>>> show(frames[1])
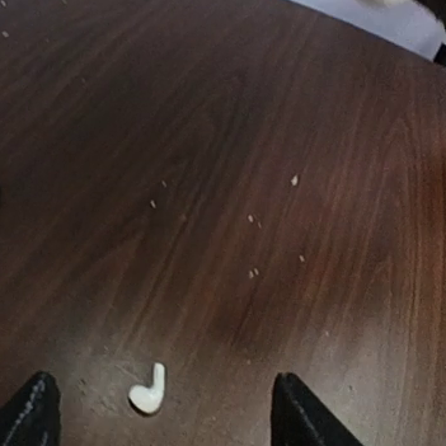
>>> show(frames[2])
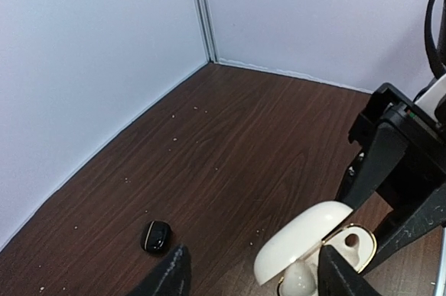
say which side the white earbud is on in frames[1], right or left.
Left
